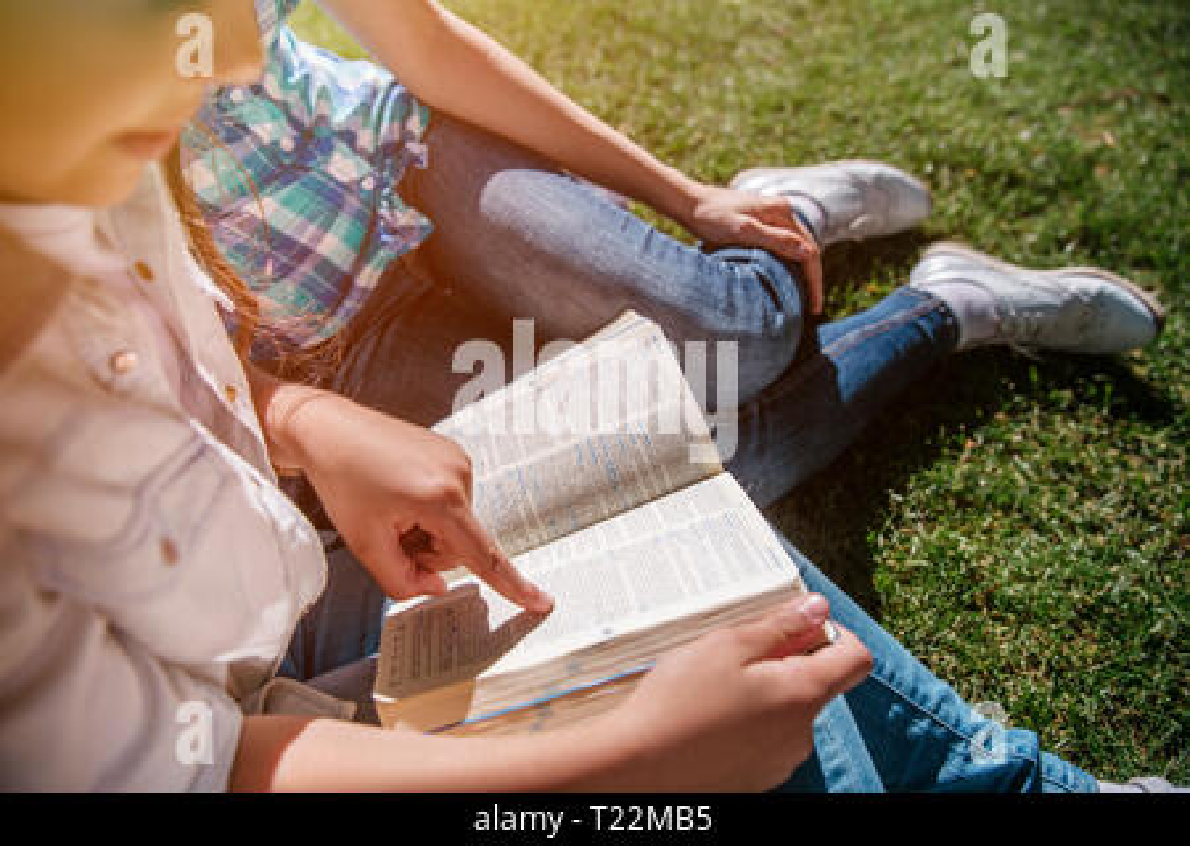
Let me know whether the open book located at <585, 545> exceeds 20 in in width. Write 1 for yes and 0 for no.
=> 0
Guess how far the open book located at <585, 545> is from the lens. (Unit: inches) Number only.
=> 21.0
